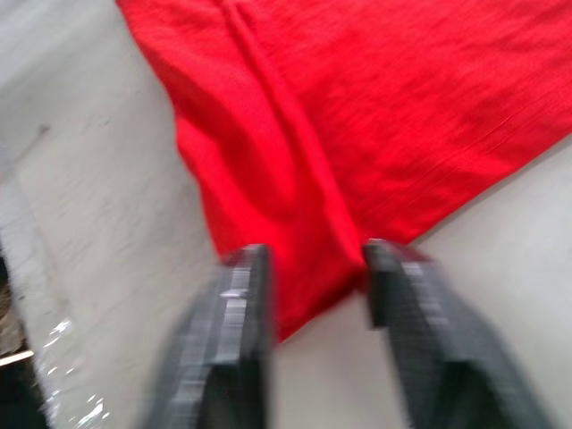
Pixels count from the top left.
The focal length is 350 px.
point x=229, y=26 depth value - 0.19 m
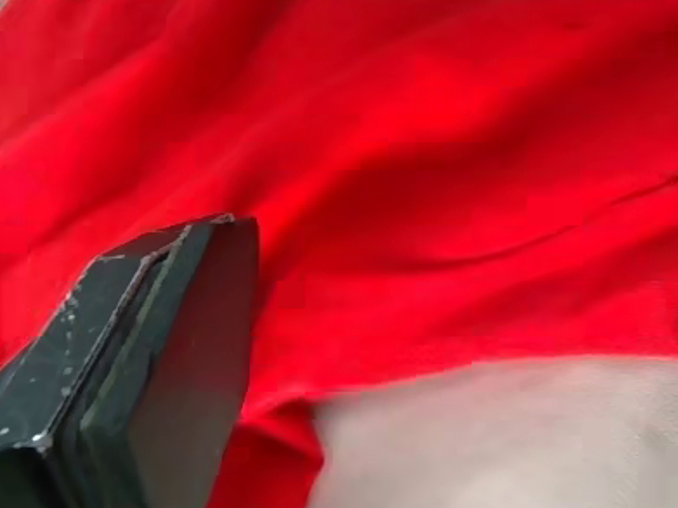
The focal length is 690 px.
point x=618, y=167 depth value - 0.09 m
